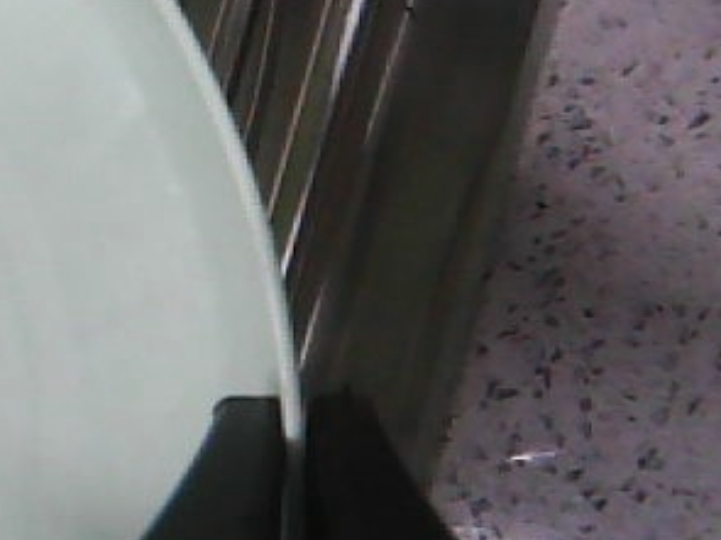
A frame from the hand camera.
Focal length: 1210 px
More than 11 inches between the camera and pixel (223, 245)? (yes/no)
No
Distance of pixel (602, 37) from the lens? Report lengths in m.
Approx. 0.176 metres
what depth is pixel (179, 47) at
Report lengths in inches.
Approx. 5.0 inches
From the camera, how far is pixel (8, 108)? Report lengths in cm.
Approx. 14.6 centimetres
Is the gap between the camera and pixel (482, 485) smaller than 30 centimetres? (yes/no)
Yes
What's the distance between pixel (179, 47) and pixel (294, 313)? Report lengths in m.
Approx. 0.088 metres
